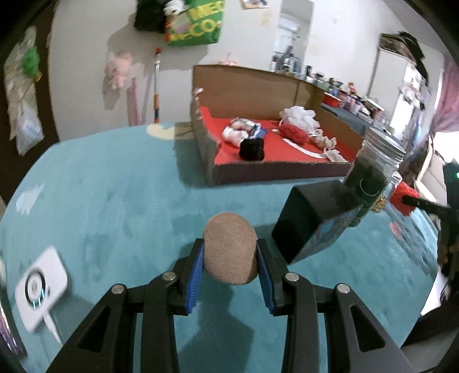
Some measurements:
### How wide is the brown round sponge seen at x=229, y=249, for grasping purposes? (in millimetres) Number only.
34

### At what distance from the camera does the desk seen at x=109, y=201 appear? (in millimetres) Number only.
181

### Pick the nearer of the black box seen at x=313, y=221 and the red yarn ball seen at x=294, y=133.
black box

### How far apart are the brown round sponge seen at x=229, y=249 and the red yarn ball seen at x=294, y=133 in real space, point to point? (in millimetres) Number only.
330

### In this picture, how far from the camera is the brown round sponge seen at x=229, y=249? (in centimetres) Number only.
10.7

